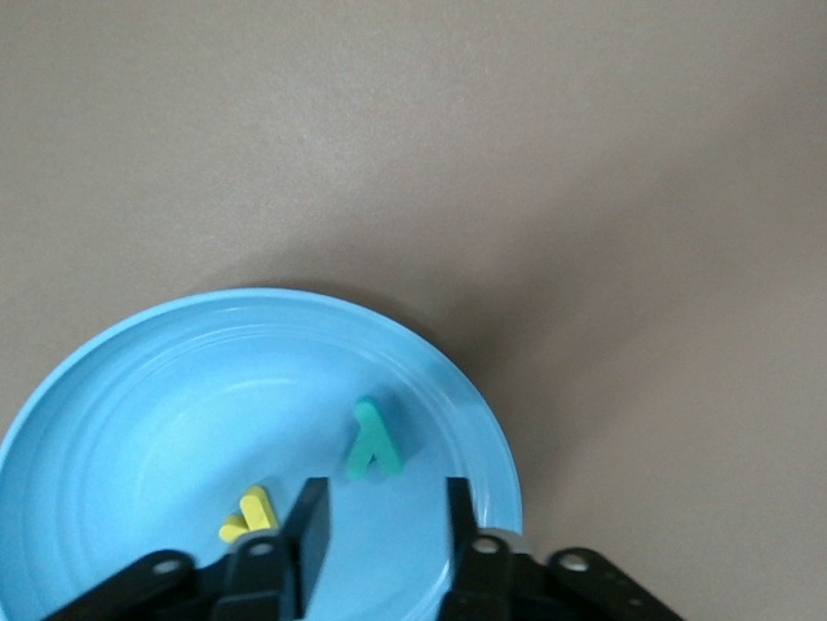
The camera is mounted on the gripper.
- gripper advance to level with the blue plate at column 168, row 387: 3.3 cm
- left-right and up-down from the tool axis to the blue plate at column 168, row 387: 8.7 cm to the left, then 3.2 cm up
